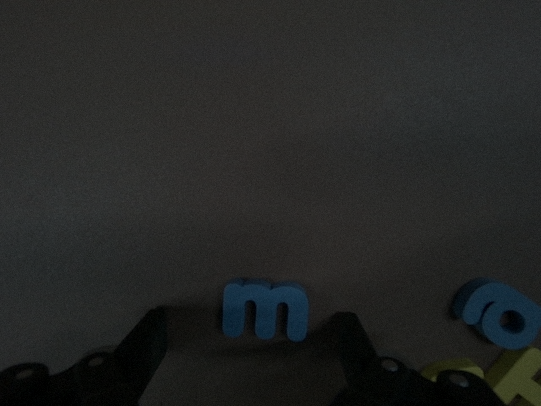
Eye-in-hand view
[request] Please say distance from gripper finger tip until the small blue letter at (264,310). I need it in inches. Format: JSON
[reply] {"estimate_in": 1.2}
